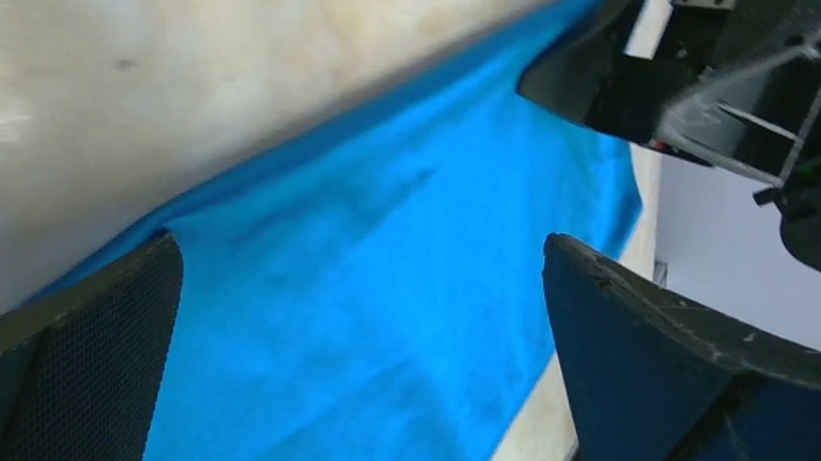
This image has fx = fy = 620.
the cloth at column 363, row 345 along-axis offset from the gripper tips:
0.022 meters
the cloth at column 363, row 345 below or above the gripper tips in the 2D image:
below
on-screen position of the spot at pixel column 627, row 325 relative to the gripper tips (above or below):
below
